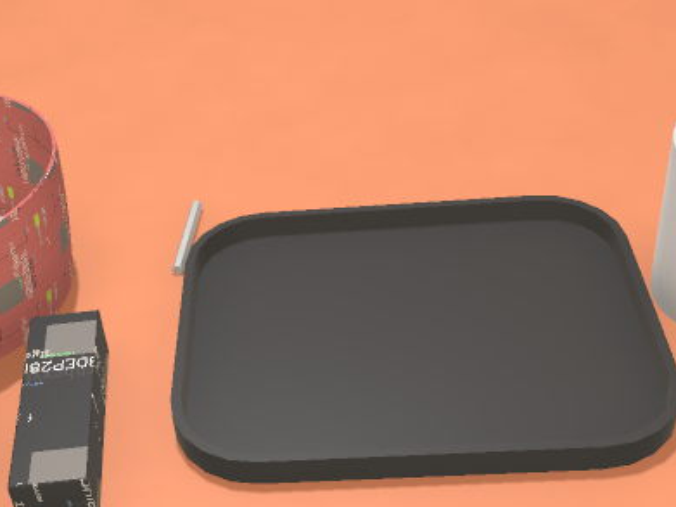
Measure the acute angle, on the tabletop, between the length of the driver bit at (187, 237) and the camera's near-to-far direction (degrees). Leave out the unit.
6

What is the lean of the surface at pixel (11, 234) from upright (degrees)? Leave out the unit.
2

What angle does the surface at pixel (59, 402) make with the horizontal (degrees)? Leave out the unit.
0

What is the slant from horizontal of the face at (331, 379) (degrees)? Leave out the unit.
0

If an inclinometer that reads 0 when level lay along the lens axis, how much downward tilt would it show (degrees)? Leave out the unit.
38

